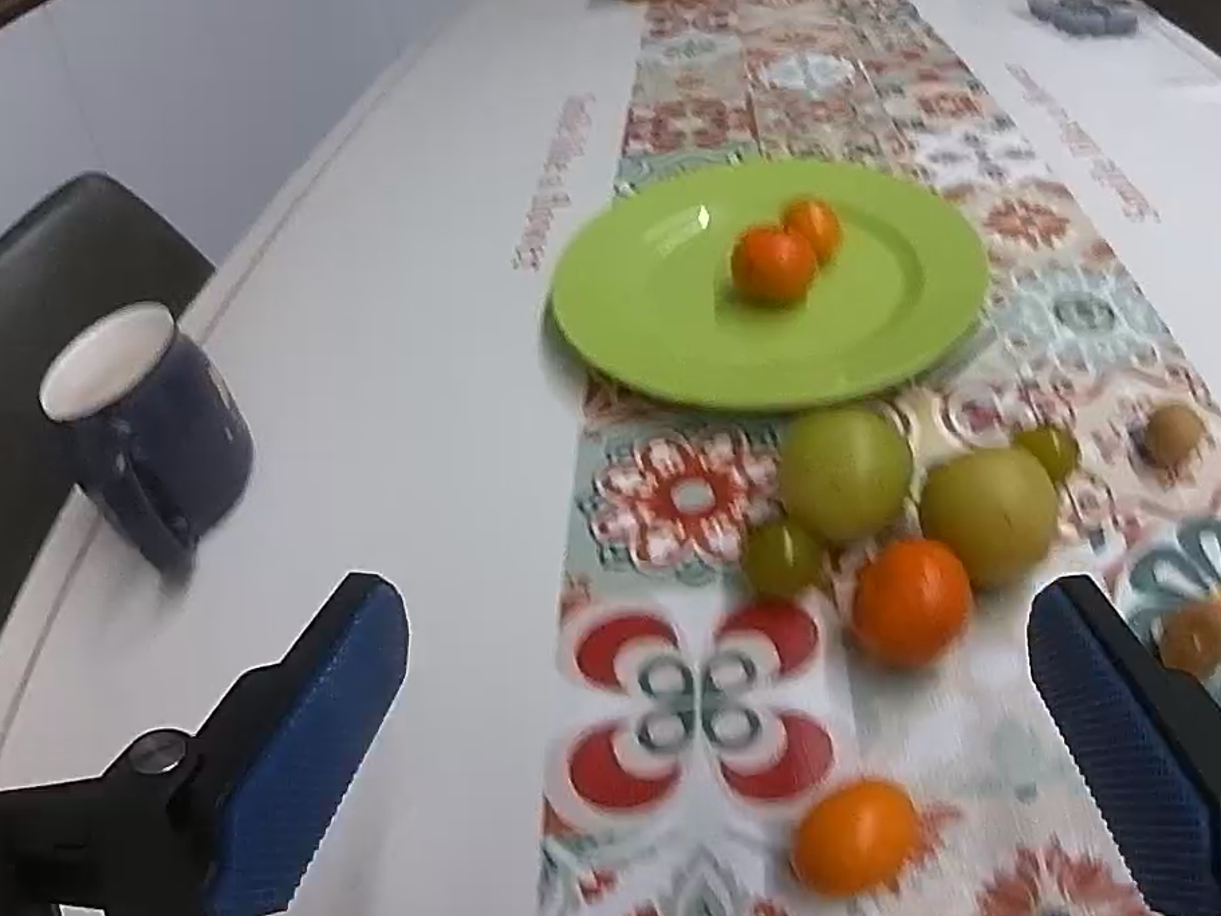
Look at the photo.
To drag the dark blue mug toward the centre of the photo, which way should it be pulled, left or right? right
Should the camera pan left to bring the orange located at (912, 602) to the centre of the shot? no
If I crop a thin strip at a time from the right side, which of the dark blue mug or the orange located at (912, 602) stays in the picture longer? the dark blue mug
